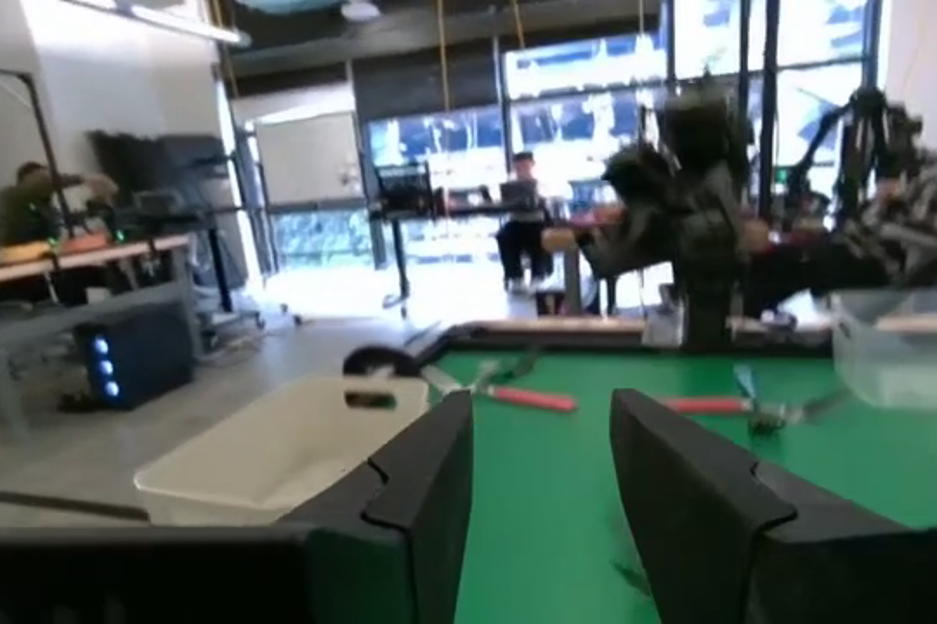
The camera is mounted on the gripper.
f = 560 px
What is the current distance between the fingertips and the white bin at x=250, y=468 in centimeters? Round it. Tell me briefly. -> Around 42 cm, I'd say.
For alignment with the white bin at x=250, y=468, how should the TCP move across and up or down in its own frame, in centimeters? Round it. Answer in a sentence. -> Move the gripper 21 cm to the left and 22 cm down.
